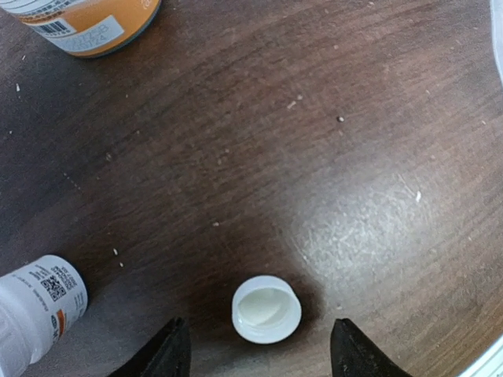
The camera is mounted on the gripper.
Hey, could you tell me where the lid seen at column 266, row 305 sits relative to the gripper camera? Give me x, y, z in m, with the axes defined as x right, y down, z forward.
(0.003, 0.044, 0.100)
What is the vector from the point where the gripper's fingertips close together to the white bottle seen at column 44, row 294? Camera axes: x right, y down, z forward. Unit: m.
(-0.078, -0.018, -0.024)
